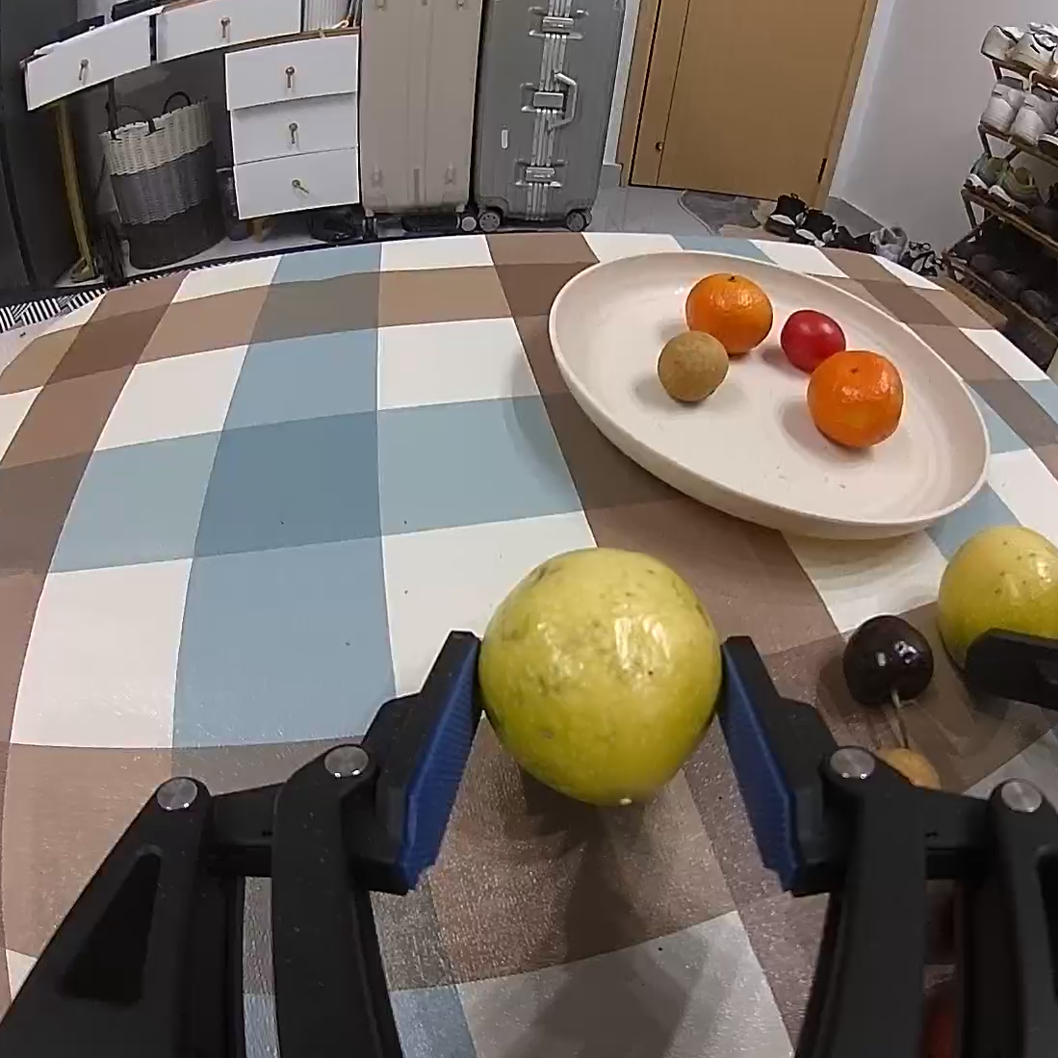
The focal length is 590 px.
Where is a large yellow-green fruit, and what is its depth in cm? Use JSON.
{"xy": [597, 665], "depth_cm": 9.6}
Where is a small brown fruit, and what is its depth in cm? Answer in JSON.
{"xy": [693, 361], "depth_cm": 22.5}
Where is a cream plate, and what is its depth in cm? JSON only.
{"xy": [747, 452], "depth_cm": 22.2}
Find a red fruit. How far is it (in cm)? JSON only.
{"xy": [811, 335], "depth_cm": 25.8}
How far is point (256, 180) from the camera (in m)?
1.19
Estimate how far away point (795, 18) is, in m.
1.58
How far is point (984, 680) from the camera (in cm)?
13.6
